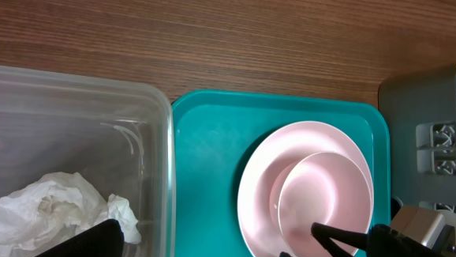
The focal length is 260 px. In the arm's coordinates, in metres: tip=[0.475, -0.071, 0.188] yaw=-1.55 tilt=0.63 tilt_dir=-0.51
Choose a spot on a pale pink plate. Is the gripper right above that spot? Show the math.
Pale pink plate: pixel (304, 138)
Going straight down, the gripper lands at: (183, 186)
Offset right in the image ~ 0.145 m
Offset up in the image ~ 0.056 m
Image right, in the arm's axes = (cos(yaw), sin(yaw)) = (cos(-1.55), sin(-1.55)) = (0.021, -1.000)
Image up, in the arm's axes = (-sin(yaw), cos(yaw)) = (1.000, 0.021)
Move = offset right * image right + offset up * image up = 0.145 * (0.021, -1.000) + 0.056 * (1.000, 0.021) = (0.059, -0.144) m
Goal = tip + move = (0.475, -0.071) + (0.059, -0.144) = (0.534, -0.215) m
Distance to move = sqrt(0.059**2 + (-0.144)**2) = 0.156 m
Lined up (within 0.02 m)? 0.156 >= 0.02, so no
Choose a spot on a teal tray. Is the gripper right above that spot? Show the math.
Teal tray: pixel (225, 121)
Going straight down, the gripper lands at: (183, 186)
Offset right in the image ~ 0.046 m
Offset up in the image ~ 0.073 m
Image right, in the arm's axes = (cos(yaw), sin(yaw)) = (cos(-1.55), sin(-1.55)) = (0.021, -1.000)
Image up, in the arm's axes = (-sin(yaw), cos(yaw)) = (1.000, 0.021)
Move = offset right * image right + offset up * image up = 0.046 * (0.021, -1.000) + 0.073 * (1.000, 0.021) = (0.074, -0.044) m
Goal = tip + move = (0.475, -0.071) + (0.074, -0.044) = (0.549, -0.115) m
Distance to move = sqrt(0.074**2 + (-0.044)**2) = 0.086 m
Lined up (within 0.02 m)? 0.086 >= 0.02, so no
